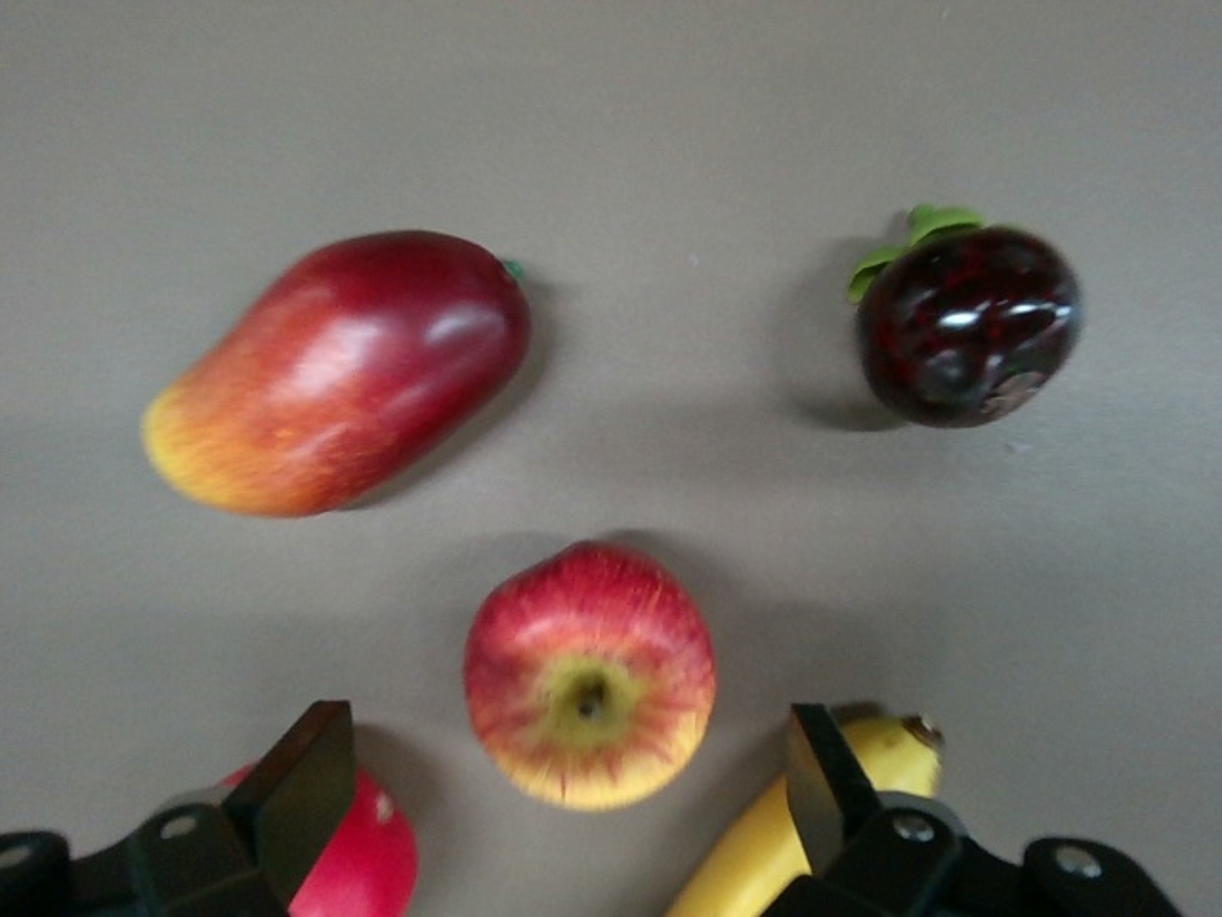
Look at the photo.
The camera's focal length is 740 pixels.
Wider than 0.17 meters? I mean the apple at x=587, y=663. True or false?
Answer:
False.
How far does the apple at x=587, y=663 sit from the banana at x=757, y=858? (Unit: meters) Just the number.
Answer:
0.094
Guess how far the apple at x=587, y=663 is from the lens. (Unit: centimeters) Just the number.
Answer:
19.5
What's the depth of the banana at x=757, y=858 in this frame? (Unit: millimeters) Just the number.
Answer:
229
